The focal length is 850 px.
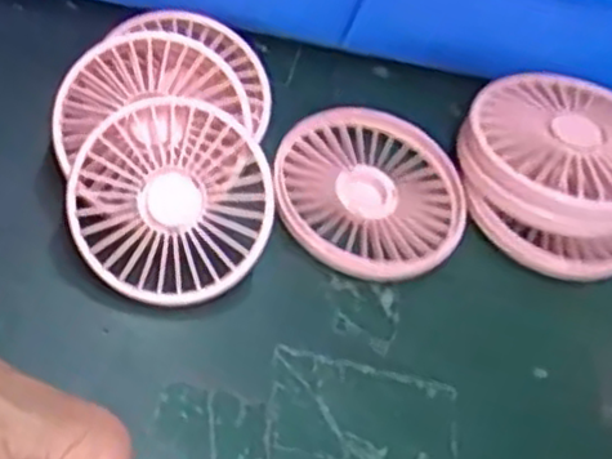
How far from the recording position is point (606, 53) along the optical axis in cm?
45.0

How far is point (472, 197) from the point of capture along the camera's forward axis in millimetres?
435

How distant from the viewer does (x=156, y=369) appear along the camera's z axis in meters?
0.36

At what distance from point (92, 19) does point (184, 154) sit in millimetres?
116

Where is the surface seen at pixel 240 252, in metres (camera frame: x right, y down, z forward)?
(-0.029, 0.010, 0.370)

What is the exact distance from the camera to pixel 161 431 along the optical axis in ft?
1.13

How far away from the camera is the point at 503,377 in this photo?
0.40 m

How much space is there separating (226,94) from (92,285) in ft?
0.35

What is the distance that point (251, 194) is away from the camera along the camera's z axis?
0.37 meters

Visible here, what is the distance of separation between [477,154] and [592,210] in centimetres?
5.2

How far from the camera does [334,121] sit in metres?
0.44

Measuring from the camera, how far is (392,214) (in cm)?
42.4

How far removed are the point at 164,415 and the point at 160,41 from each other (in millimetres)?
167

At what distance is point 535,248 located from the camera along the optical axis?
16.95 inches

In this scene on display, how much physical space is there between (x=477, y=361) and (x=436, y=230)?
6.1cm

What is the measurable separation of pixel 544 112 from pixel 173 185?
18.4cm

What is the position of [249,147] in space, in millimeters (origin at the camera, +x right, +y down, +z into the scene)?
(-25, -35, 371)

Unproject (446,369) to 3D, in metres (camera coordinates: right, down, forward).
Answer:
(0.056, 0.060, 0.399)
